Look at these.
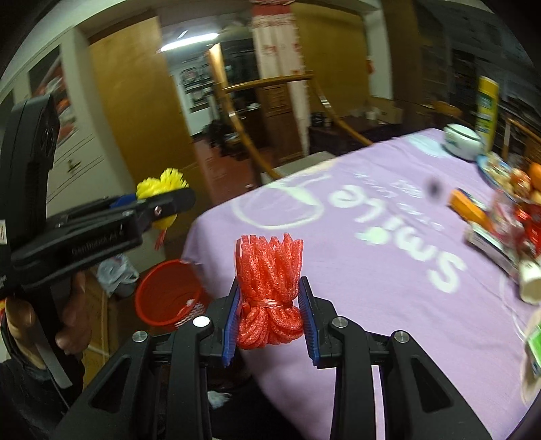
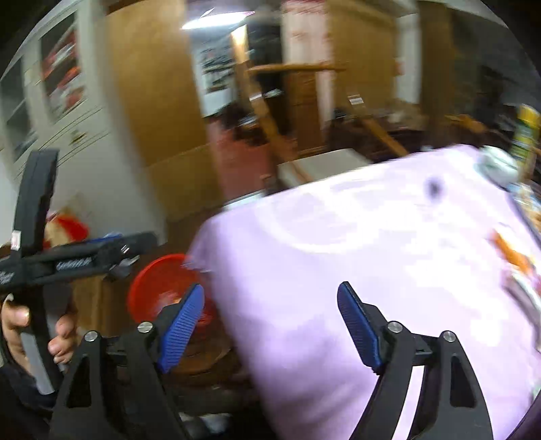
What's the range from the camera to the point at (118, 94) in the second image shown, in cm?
About 85.0 cm

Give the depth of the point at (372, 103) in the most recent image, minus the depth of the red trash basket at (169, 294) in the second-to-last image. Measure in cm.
115.8 cm

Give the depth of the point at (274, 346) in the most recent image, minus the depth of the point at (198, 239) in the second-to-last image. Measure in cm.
-17.1 cm

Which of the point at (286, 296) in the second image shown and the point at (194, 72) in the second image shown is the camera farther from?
The point at (194, 72) in the second image shown

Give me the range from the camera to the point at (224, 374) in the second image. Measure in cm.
About 50.4 cm

